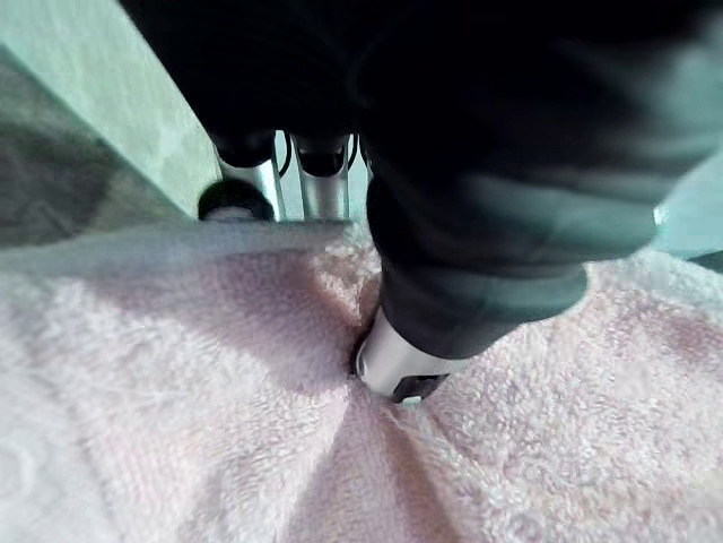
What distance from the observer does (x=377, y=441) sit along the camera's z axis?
0.308 feet

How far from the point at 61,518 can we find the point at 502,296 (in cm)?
13.4

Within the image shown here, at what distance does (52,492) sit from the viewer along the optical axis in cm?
10.0

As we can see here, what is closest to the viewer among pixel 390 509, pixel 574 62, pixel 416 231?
pixel 574 62

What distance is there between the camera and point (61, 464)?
4.01 inches

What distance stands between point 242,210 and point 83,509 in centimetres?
10.5

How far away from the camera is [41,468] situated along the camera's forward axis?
0.10 meters

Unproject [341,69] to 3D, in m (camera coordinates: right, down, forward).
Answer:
(-0.005, -0.043, 0.069)

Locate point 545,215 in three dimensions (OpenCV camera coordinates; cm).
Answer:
(3.0, -1.2, 5.8)

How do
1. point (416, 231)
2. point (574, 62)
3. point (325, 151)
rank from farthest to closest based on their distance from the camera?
point (325, 151) > point (416, 231) > point (574, 62)

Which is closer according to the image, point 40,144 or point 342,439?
point 342,439

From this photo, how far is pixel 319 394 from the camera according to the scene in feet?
0.32

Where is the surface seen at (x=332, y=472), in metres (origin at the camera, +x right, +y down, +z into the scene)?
(-0.009, 0.050, 0.093)

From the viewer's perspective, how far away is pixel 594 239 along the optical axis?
61 mm

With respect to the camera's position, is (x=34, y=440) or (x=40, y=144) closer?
(x=34, y=440)

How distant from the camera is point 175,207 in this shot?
16.6 cm

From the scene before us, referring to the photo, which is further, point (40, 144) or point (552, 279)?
point (40, 144)

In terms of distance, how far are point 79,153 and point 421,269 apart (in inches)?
6.43

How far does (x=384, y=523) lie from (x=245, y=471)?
38 millimetres

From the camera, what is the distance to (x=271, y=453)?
0.09m

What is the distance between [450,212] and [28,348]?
13.6cm

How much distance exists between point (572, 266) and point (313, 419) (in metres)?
0.07

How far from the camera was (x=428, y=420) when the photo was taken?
0.307 feet
